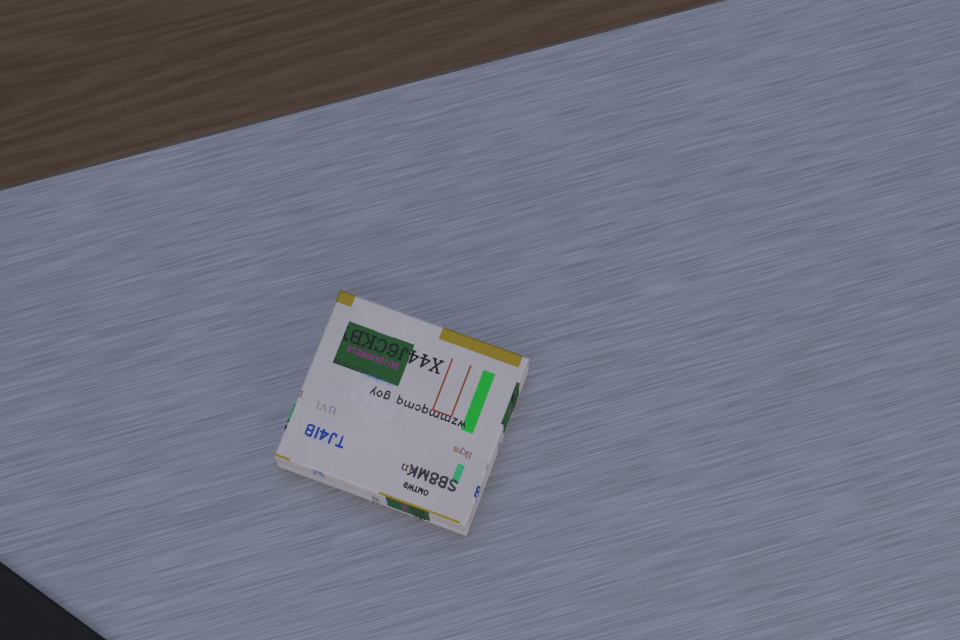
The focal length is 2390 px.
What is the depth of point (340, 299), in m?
1.005
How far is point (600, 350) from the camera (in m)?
1.028
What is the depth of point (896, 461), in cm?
101.5
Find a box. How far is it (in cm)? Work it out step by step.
Pixel: (402, 412)
Edge pixels: (305, 376), (499, 447)
Span in the image = sqrt((499 - 305)**2 + (447 - 376)**2) = 207 px
Physical span ~ 8.6 cm
Depth = focal length * physical span / span in the image = 2390 * 8.6 / 207 = 99.3 cm
